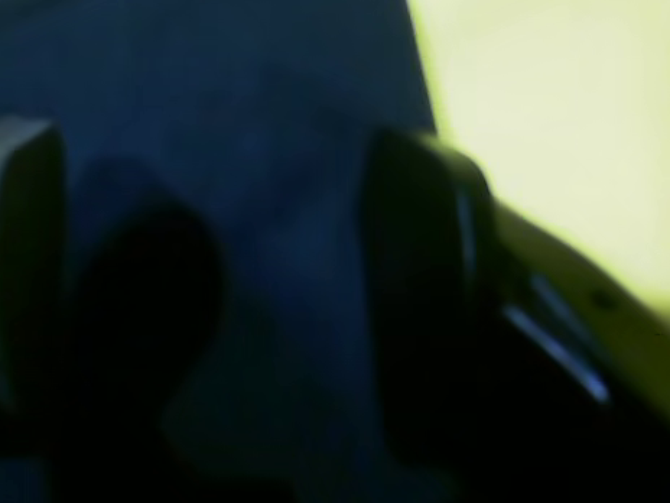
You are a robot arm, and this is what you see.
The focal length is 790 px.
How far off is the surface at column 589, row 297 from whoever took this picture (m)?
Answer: 0.083 m
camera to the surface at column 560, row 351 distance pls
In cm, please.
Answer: 7.9 cm
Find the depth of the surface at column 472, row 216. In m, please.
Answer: 0.089 m
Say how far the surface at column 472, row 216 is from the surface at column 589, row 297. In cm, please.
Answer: 1.4 cm
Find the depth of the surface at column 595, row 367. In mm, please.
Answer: 75 mm
